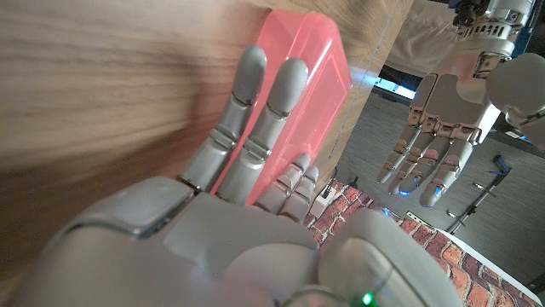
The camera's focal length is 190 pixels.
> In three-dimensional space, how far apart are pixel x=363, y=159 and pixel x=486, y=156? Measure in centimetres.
87 cm
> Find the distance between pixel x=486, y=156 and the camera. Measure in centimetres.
145 cm
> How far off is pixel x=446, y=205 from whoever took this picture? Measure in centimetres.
159 cm
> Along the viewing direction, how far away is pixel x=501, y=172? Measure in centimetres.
140 cm
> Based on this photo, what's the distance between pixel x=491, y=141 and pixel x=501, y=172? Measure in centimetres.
22 cm
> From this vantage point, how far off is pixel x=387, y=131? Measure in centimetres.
181 cm
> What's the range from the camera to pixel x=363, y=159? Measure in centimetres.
193 cm
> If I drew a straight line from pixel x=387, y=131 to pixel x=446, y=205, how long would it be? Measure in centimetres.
73 cm
